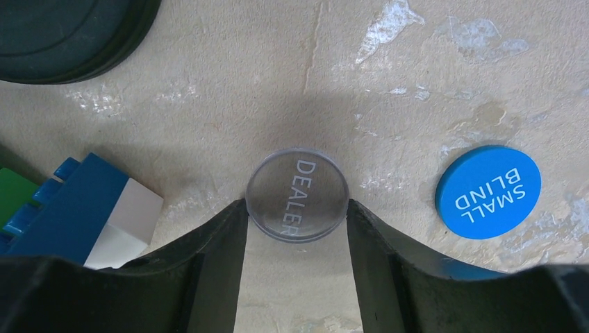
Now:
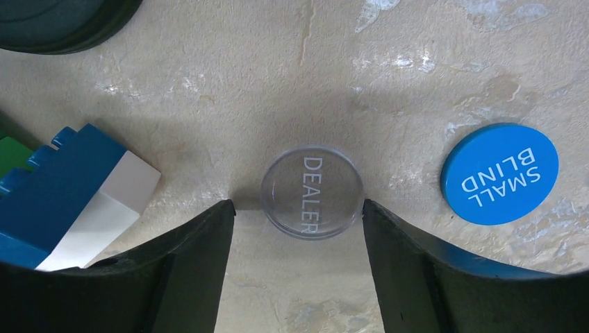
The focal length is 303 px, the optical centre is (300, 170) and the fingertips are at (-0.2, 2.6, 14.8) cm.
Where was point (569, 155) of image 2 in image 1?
[550, 173]
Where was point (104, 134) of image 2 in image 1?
[106, 161]
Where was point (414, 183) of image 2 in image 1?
[410, 202]
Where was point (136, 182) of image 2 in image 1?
[141, 210]
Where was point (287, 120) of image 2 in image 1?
[290, 145]
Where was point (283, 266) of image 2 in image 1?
[285, 285]
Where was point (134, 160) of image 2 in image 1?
[137, 187]
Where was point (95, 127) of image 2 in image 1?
[97, 156]
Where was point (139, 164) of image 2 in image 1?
[143, 191]
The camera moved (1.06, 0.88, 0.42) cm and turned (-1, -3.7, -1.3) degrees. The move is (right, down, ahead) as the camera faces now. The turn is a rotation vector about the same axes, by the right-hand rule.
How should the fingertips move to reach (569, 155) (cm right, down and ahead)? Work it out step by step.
Same point in image 1: (550, 173)
Lens distortion: small
Without the rotation = (550, 173) rotated by (1, 3.7, 1.3) degrees = (585, 174)
Shift in y = 174 - 155 = 19 px
Pixels from centre = 174 - 170 = 4 px
Depth = (focal length × move down - pixels from centre × move ahead) / shift = (303 × 0.88 - 4 × 0.42) / 19 = (266.64 - 1.68) / 19 = 264.96 / 19 = 13.9 cm
Right of the camera ≈ 12.6 cm
Down from the camera ≈ -0.7 cm
From the fingertips = (right, down, depth) - fingertips = (12.6, -0.7, 13.9) - (-0.2, 2.6, 14.8) = (12.8, -3.3, -0.9) cm
Between the fingers? no
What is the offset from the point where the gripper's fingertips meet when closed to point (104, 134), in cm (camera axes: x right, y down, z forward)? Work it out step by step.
Same point in image 1: (106, 161)
Lens distortion: small
Without the rotation = (106, 161) rotated by (1, 3.7, 1.3) degrees = (133, 152)
Shift in x = 133 - 104 = 29 px
Pixels from centre = 133 - 300 = -167 px
Depth = (focal length × move right - pixels from centre × move ahead) / shift = (303 × 1.06 - (-167) × 0.42) / 29 = (321.18 - (-70.14)) / 29 = 391.32 / 29 = 13.5 cm
Right of the camera = (x - centre x) × depth / focal length = (104 - 300) × 13.5 / 303 = -8.7 cm
Down from the camera = (y - centre y) × depth / focal length = (134 - 170) × 13.5 / 303 = -1.6 cm
From the fingertips = (right, down, depth) - fingertips = (-8.7, -1.6, 13.5) - (-0.2, 2.6, 14.8) = (-8.5, -4.2, -1.3) cm
Between the fingers? no
